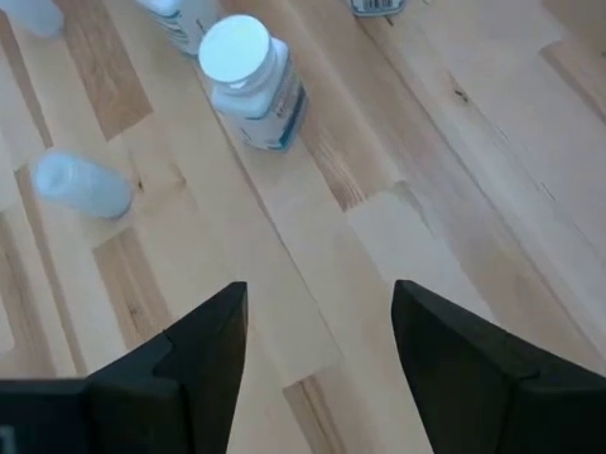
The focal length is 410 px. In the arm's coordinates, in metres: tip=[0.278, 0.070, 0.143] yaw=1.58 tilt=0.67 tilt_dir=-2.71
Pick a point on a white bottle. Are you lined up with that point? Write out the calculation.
White bottle: at (77, 183)
Going straight down, the gripper lands at: (379, 318)
Error right in the image ~ -0.178 m
Error up in the image ~ 0.084 m
Image right, in the arm's axes = (cos(yaw), sin(yaw)) = (cos(1.58), sin(1.58)) = (-0.009, 1.000)
Image up, in the arm's axes = (-sin(yaw), cos(yaw)) = (-1.000, -0.009)
Move = error right * image right + error up * image up = -0.178 * (-0.009, 1.000) + 0.084 * (-1.000, -0.009) = (-0.082, -0.179) m
New position = tip + move = (0.278, 0.070) + (-0.082, -0.179) = (0.196, -0.109) m
Length of the move = sqrt((-0.082)**2 + (-0.179)**2) = 0.197 m
Lined up (within 0.02 m)? 0.197 >= 0.02, so no
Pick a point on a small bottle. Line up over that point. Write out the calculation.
Small bottle: at (41, 25)
Going straight down, the gripper lands at: (379, 318)
Error right in the image ~ -0.272 m
Error up in the image ~ 0.250 m
Image right, in the arm's axes = (cos(yaw), sin(yaw)) = (cos(1.58), sin(1.58)) = (-0.009, 1.000)
Image up, in the arm's axes = (-sin(yaw), cos(yaw)) = (-1.000, -0.009)
Move = error right * image right + error up * image up = -0.272 * (-0.009, 1.000) + 0.250 * (-1.000, -0.009) = (-0.248, -0.274) m
New position = tip + move = (0.278, 0.070) + (-0.248, -0.274) = (0.030, -0.204) m
Length of the move = sqrt((-0.248)**2 + (-0.274)**2) = 0.370 m
Lined up before moving (within 0.02 m)? 0.370 >= 0.02, so no
